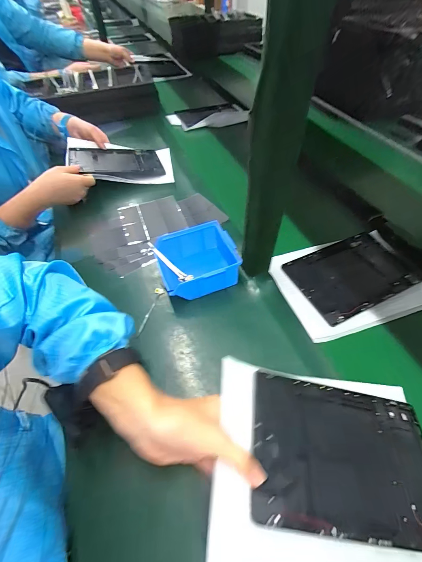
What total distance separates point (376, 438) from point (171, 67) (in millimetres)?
1563

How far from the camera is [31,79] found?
3.232 ft

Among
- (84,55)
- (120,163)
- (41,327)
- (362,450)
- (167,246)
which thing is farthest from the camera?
(84,55)

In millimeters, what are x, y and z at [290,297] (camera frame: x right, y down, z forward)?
(147, 31, 472)

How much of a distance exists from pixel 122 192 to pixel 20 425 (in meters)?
0.545

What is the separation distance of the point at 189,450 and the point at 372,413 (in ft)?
0.835

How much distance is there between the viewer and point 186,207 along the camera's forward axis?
64.4 cm

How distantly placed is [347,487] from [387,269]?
15.84 inches

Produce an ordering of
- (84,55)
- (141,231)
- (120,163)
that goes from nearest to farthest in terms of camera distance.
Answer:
(141,231)
(120,163)
(84,55)

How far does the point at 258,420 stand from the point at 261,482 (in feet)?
0.200

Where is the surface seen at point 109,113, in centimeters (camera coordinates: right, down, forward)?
(-34.4, -57.3, 91.9)

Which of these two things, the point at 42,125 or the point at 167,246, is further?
the point at 42,125

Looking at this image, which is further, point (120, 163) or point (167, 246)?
point (120, 163)

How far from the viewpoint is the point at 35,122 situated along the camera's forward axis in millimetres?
755

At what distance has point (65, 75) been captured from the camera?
1006 mm

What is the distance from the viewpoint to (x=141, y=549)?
1.023 feet

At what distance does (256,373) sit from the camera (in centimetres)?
33.9

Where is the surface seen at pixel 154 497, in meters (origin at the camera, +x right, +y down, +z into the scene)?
(-0.079, 0.305, 0.358)

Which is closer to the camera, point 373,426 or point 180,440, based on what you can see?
point 180,440

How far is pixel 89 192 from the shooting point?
2.139 feet

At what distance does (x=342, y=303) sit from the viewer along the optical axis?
46.9 centimetres

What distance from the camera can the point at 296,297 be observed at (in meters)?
0.474

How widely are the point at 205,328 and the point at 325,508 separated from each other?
27.1 centimetres
